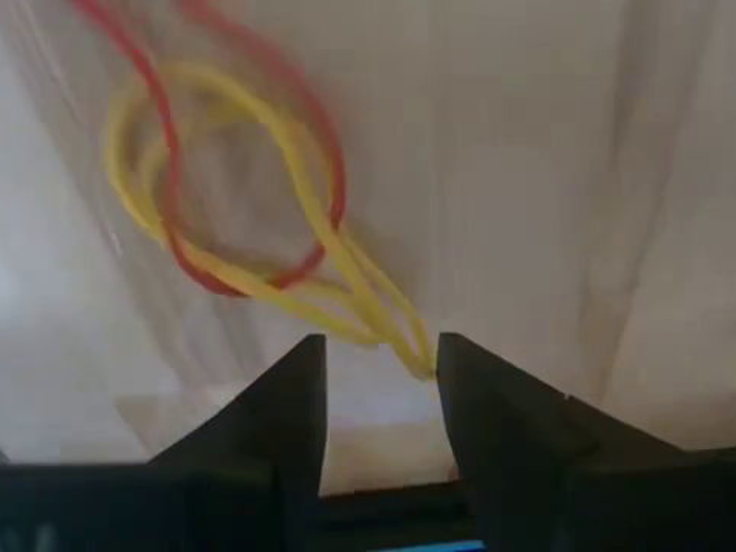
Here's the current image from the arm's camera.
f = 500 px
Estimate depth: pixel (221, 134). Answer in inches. 3.6 in
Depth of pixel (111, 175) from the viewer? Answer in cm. 9.3 cm
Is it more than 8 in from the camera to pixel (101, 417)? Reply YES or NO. NO
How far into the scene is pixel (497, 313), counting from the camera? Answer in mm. 126 mm
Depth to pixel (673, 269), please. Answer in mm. 122 mm
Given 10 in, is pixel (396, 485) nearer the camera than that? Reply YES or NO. YES
